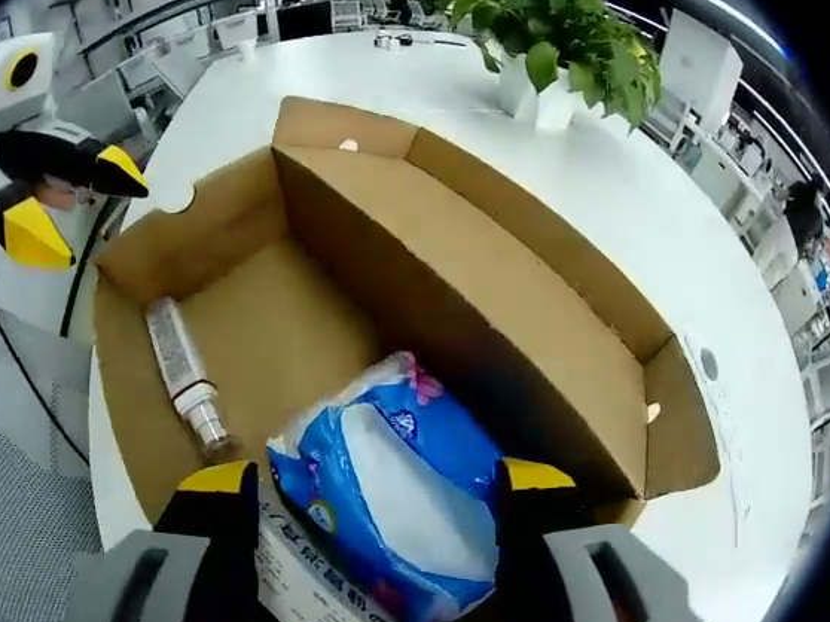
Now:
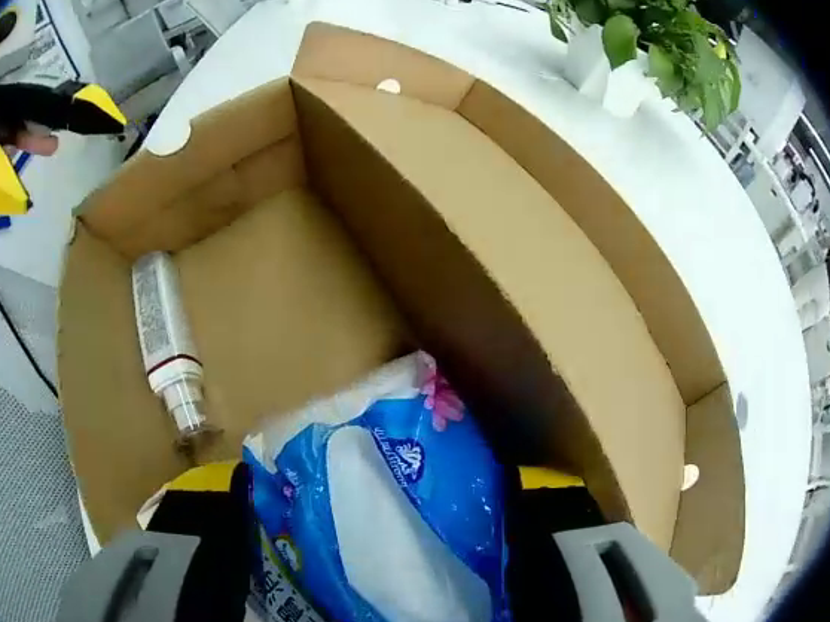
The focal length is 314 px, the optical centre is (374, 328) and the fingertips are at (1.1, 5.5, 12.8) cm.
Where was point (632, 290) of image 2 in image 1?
[571, 281]
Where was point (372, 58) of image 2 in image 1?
[336, 124]
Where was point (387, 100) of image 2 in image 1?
[351, 158]
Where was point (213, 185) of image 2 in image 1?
[211, 236]
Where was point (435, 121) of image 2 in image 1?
[390, 171]
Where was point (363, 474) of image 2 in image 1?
[371, 439]
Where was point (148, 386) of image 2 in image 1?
[174, 410]
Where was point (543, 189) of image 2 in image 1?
[483, 213]
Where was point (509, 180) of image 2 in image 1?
[453, 212]
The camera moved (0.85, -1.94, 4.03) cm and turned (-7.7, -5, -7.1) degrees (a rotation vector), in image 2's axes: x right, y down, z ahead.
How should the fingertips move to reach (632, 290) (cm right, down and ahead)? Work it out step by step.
In image 1: (571, 281)
Lens distortion: too large to triangulate
Estimated depth ≈ 14.5 cm
Right of the camera ≈ 16.0 cm
Down from the camera ≈ -2.3 cm
Offset = (right, down, depth) − fingertips = (16.0, -2.3, 14.5) − (1.1, 5.5, 12.8) = (14.9, -7.8, 1.7) cm
If I closed now, would that point be between the fingertips? no
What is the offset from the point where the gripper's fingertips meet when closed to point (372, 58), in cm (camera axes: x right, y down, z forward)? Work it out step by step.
In image 1: (336, 124)
Lens distortion: too large to triangulate
Estimated depth ≈ 14.3 cm
Right of the camera ≈ -0.1 cm
Down from the camera ≈ -16.9 cm
Offset = (right, down, depth) − fingertips = (-0.1, -16.9, 14.3) − (1.1, 5.5, 12.8) = (-1.2, -22.4, 1.5) cm
If I closed now, would that point be between the fingertips? no
